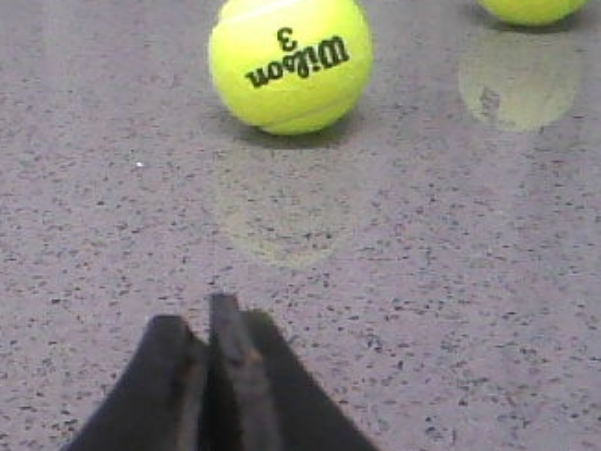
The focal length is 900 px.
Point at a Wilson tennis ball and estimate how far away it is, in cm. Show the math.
Position in the image: (291, 50)
Endpoints: (208, 52), (372, 52)
Span in the image = 372 - 208 = 164 px
Physical span ≈ 6.7 cm
Depth = focal length · physical span / span in the image = 900 · 6.7 / 164 = 36.8 cm
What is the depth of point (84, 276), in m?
0.289
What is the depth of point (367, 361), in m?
0.246
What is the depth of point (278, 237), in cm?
30.8
